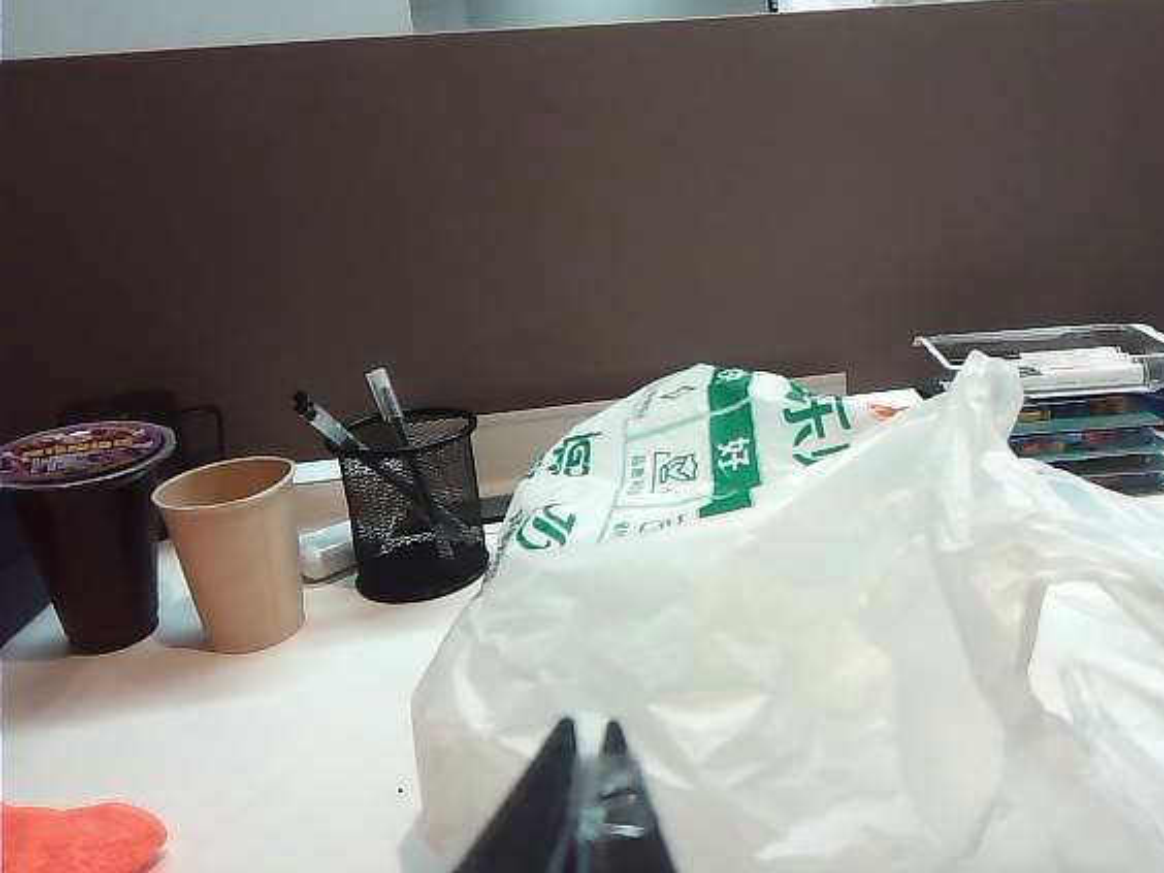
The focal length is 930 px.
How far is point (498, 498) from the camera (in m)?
0.726
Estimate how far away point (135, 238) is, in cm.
69.3
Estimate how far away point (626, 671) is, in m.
0.309
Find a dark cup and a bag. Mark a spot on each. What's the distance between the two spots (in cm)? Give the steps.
Dark cup: at (89, 533), depth ≈ 50.3 cm
Bag: at (847, 649), depth ≈ 33.2 cm
Offset across the image ≈ 37.4 cm
Depth offset = 50.3 − 33.2 = 17.1 cm
Total distance = √(offset across the image² + depth offset²) = √(37.4² + 17.1²) = 41.1 cm
